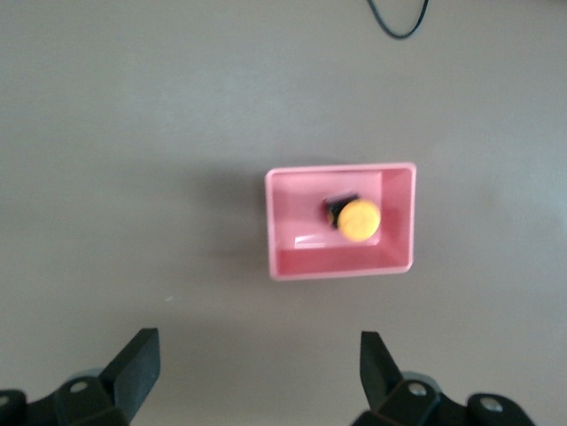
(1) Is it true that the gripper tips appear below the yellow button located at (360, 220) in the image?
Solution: yes
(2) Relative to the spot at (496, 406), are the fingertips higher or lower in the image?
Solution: higher
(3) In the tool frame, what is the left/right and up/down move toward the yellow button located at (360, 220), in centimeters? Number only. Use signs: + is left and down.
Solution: -8.2, -3.5
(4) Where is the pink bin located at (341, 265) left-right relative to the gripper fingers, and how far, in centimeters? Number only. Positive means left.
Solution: -7.2
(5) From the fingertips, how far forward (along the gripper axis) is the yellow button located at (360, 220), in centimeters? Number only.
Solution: 16.4
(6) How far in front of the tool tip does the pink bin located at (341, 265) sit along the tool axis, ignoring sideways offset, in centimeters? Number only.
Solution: 20.2
